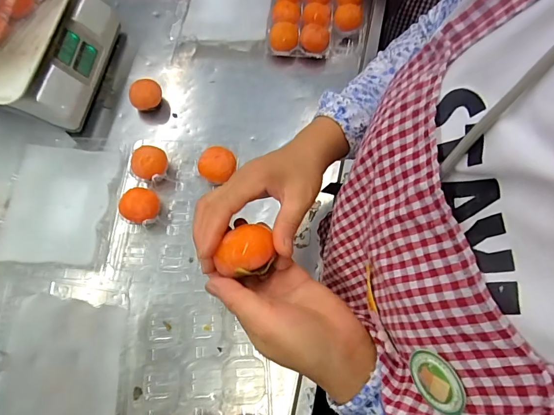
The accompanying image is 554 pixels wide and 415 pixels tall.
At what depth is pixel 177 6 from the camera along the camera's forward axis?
697 millimetres

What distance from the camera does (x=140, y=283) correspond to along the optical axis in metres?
0.519

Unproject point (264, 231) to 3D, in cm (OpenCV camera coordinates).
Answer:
(-1.0, 1.9, 30.2)

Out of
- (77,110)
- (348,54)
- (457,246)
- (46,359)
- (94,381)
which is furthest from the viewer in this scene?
(348,54)

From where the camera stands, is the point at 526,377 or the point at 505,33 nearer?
the point at 526,377

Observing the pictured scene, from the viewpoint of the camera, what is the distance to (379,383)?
0.852ft

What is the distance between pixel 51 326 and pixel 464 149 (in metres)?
0.405

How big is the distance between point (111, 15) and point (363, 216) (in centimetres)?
60.4

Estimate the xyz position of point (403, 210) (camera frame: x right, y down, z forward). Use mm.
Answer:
(81, 2, 240)

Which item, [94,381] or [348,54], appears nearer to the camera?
[94,381]

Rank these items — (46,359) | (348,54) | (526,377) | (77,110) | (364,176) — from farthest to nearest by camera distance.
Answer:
(348,54) > (77,110) > (46,359) > (364,176) > (526,377)

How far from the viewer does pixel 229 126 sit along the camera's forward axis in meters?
0.625

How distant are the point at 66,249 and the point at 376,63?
483 millimetres

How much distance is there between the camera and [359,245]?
1.019 feet

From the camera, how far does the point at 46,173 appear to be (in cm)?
56.2

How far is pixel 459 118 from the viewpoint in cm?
22.5

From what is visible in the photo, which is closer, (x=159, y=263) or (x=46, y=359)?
(x=46, y=359)

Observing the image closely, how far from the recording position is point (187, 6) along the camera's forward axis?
0.692 meters

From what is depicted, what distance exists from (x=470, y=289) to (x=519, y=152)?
2.91 inches

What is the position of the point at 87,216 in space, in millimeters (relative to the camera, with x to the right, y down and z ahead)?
(-286, 14, 557)

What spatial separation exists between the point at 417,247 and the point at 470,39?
13.1cm

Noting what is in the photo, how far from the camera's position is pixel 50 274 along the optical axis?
0.534 m

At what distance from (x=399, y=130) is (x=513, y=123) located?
71 mm
